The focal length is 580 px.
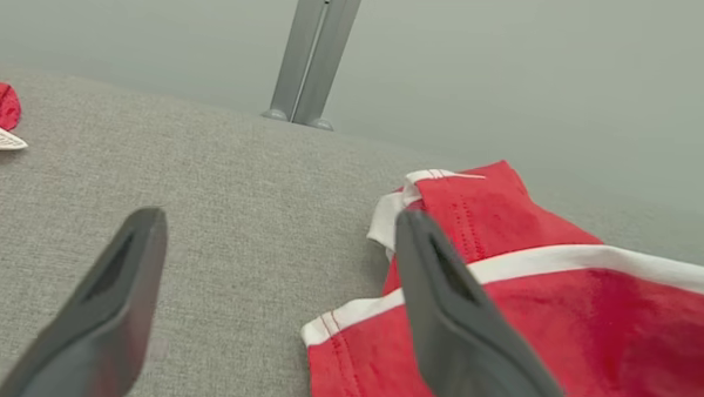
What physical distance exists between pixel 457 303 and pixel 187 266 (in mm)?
209

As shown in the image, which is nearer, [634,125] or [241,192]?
[241,192]

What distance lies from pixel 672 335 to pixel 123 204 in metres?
0.263

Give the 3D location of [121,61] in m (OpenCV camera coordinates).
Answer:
(-0.294, -0.177, 0.700)

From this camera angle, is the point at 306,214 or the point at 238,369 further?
the point at 306,214

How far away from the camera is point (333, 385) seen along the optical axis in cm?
21.9

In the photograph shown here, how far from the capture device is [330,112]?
0.788 meters

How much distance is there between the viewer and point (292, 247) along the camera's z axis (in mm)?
311

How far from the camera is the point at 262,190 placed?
0.347 meters

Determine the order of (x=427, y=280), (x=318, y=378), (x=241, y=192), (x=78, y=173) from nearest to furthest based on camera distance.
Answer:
(x=427, y=280), (x=318, y=378), (x=78, y=173), (x=241, y=192)

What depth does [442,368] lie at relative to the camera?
8.6 cm

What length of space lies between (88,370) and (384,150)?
1.327 feet

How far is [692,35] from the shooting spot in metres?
0.808

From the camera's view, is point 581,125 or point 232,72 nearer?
point 232,72

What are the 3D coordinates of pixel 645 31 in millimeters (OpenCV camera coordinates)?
(374, -216, 793)

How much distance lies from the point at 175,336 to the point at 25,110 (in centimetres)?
21.0

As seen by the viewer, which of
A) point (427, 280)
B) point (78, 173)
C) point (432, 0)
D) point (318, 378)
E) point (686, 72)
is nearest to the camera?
point (427, 280)

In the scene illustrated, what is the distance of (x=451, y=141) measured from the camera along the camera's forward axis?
2.759 ft

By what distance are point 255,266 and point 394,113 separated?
21.62 inches

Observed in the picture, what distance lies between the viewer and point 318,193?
0.368 meters

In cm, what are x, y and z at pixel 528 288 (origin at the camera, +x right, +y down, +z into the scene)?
(7.3, 3.7, 25.2)

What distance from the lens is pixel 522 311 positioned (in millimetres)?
247

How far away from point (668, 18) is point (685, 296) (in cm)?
65.0
